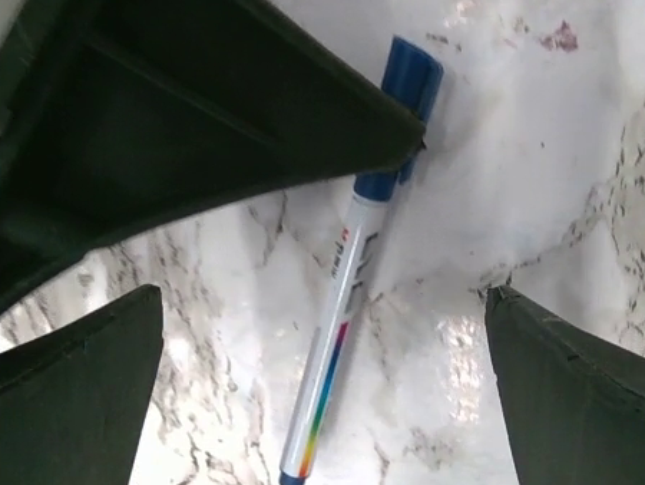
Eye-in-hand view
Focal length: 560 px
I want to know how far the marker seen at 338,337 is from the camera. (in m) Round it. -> 0.18 m.
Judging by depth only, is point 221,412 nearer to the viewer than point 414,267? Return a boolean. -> False
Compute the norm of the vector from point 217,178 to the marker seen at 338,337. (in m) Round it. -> 0.08 m.
